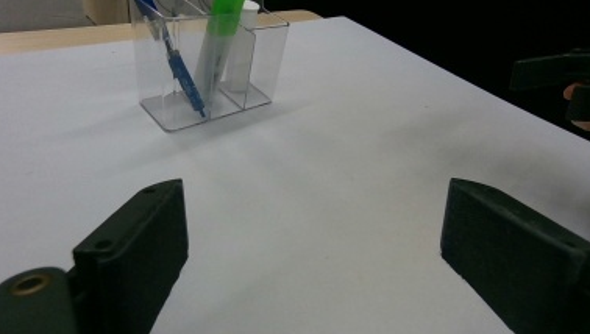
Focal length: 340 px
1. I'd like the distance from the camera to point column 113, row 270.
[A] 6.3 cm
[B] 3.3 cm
A
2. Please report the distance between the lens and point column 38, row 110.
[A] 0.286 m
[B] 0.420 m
A
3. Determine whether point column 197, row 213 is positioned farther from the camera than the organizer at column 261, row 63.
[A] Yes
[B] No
B
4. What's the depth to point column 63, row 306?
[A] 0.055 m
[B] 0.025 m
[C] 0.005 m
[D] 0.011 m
A
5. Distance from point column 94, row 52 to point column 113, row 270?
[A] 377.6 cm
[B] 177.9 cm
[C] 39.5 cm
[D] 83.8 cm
C
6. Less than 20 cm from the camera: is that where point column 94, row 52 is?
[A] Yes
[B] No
B
